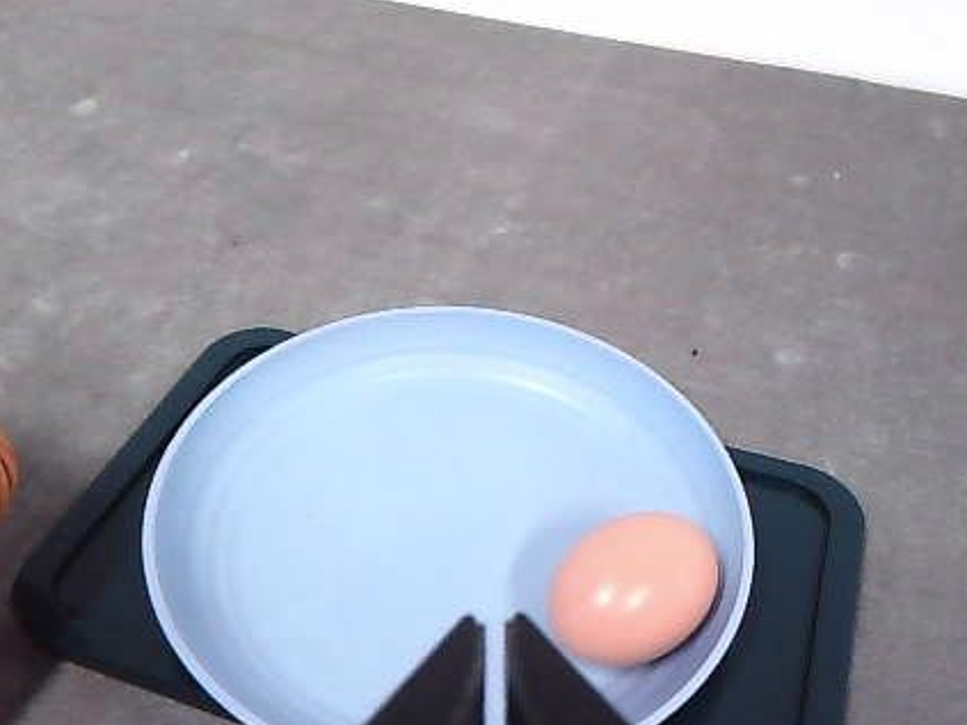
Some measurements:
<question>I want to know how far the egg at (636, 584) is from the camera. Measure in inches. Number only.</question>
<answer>12.2</answer>
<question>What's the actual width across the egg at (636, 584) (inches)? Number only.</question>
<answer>2.0</answer>
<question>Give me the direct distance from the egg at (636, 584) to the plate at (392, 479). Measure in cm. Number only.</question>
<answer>10.9</answer>
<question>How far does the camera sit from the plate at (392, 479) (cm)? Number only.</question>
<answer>38.0</answer>
